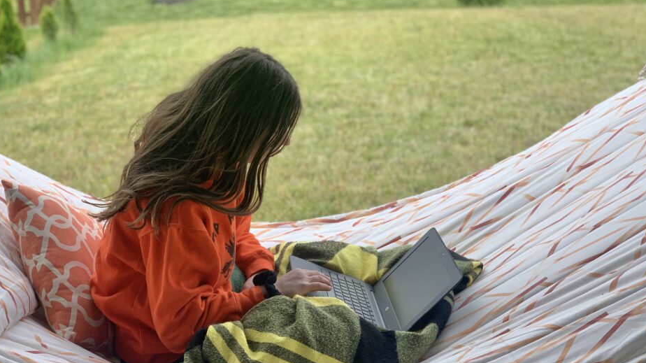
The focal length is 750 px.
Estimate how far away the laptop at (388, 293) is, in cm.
168.5
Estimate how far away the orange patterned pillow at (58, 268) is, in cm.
157.9
